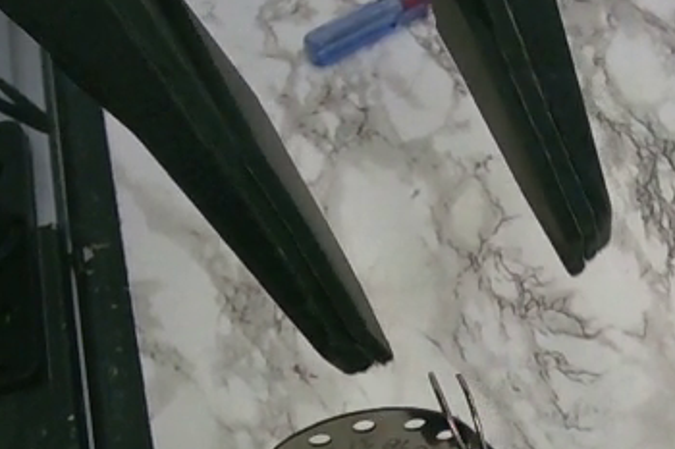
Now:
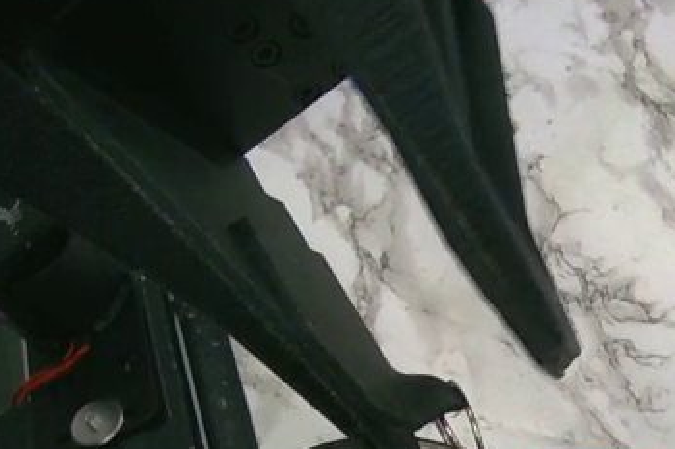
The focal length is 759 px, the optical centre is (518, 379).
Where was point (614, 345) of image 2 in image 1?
[545, 357]
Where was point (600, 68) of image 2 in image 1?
hidden
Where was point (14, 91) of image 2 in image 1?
moved
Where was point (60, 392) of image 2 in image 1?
out of view
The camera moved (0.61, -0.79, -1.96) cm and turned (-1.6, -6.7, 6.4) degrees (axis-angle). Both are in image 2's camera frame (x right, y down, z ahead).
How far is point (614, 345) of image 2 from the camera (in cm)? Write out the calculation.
Same point in image 1: (545, 357)
Lens distortion: small
Corrected for the turn = (545, 357) rotated by (1.6, 6.7, -6.4) degrees = (631, 328)
Disparity in x = 631 − 614 = 17 px
Pixels from centre = 631 − 518 = 113 px
Depth = (focal length × move right − pixels from centre × move ahead) ÷ disparity = (759 × 0.61 − 113 × (-1.96)) ÷ 17 = (462.99 − (-221.48)) ÷ 17 = 684.47 ÷ 17 = 40.3 cm
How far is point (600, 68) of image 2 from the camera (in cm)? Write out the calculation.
Same point in image 1: hidden, so can't triangulate
Estimated depth ≈ 52.4 cm
